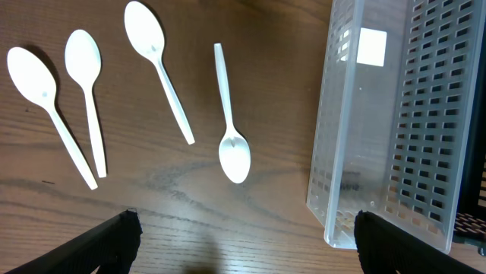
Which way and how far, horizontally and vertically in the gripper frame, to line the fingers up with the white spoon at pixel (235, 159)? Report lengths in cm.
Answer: 1.1cm left, 8.4cm down.
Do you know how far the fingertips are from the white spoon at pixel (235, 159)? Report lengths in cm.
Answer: 20.6cm.
